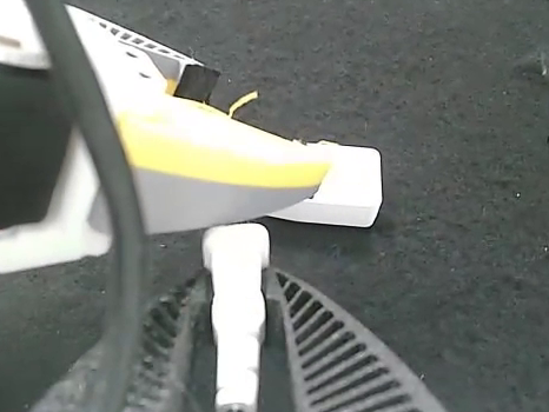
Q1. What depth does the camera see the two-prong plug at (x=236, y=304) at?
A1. About 119mm.

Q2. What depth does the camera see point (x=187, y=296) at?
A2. About 118mm.

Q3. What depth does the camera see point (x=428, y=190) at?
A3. About 245mm.

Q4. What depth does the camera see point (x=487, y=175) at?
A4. About 251mm.

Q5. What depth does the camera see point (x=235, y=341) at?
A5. About 114mm.

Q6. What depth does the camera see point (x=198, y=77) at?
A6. About 168mm.

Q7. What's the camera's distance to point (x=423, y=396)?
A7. 87mm from the camera.

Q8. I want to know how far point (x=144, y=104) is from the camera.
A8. It's about 99mm away.

